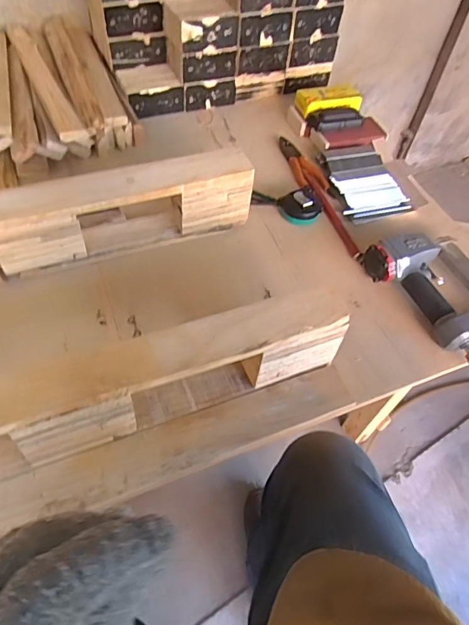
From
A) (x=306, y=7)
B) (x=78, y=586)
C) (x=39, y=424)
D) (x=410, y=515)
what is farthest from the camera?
(x=410, y=515)

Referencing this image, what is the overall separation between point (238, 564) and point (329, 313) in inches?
28.97

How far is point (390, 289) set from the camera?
0.707 meters

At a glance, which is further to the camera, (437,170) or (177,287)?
(437,170)

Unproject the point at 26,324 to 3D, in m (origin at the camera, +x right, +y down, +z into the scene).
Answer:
(-0.289, 0.016, 0.630)

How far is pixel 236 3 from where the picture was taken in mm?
839

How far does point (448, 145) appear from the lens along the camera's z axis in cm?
171.3

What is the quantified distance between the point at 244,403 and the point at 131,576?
0.421 m

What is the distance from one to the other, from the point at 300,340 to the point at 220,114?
0.630m

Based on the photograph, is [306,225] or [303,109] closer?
[306,225]

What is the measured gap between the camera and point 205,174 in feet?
2.160

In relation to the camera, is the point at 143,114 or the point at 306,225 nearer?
the point at 306,225

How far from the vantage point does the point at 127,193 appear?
63.6 centimetres

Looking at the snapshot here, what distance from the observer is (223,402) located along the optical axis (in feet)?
1.863

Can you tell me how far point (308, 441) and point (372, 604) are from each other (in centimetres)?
23.4

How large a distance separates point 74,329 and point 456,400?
1.020 meters

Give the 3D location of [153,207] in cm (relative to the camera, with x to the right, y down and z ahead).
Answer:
(-13.5, -17.5, 75.8)

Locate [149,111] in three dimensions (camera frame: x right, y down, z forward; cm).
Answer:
(-17.2, -40.9, 92.4)

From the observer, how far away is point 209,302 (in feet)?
2.241

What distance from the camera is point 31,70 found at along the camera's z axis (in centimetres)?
84.3

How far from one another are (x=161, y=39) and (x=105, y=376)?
2.509 feet

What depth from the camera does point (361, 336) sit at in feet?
2.188

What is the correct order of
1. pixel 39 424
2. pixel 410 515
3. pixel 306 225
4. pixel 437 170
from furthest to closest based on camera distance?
pixel 437 170 > pixel 410 515 > pixel 306 225 > pixel 39 424
